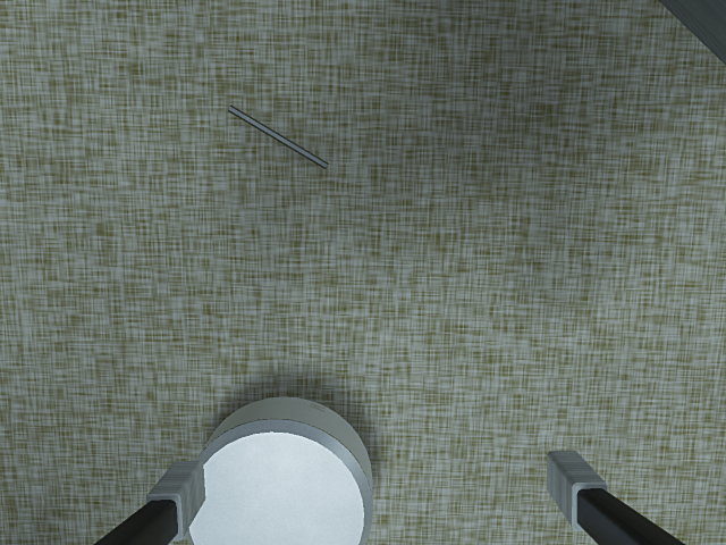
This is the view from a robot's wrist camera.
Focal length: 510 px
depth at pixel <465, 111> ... 0.235 meters
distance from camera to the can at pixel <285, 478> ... 0.222 meters
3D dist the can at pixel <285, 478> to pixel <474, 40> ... 0.211 meters
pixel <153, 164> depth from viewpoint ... 0.238 meters
